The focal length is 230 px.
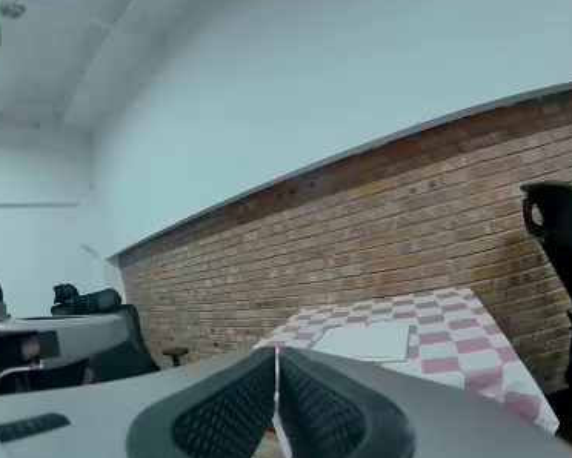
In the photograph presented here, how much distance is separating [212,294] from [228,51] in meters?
1.589

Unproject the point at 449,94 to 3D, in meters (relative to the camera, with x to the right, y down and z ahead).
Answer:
(0.632, -0.515, 0.717)

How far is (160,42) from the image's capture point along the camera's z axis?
5.113 ft

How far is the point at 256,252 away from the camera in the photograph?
133.3 cm

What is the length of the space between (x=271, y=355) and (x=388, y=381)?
53mm

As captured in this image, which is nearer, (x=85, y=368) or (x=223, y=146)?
(x=85, y=368)

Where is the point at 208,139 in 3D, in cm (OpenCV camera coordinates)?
(-46.4, -54.2, 130.0)

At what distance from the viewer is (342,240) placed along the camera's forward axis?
1.091 metres

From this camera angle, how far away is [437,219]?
2.905 feet

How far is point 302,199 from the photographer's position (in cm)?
118.1

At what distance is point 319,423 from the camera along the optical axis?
2.90 inches

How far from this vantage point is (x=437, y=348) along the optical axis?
0.491m

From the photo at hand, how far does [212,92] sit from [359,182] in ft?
3.366

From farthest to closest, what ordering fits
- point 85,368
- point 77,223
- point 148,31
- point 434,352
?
point 77,223
point 148,31
point 434,352
point 85,368

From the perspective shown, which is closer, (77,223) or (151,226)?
(151,226)

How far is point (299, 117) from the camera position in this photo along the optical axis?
3.342 feet

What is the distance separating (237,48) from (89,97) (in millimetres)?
2034

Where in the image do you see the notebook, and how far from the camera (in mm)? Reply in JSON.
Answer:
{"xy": [366, 340], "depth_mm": 650}
